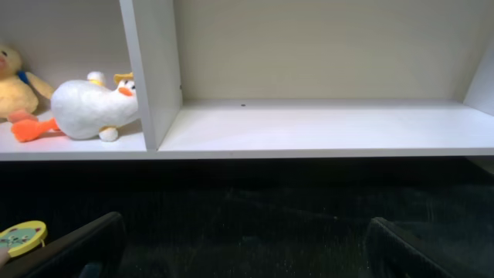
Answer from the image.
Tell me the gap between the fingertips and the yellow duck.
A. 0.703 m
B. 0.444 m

B

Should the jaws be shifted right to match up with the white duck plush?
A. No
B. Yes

A

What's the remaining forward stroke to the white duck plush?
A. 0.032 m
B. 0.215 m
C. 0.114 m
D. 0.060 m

B

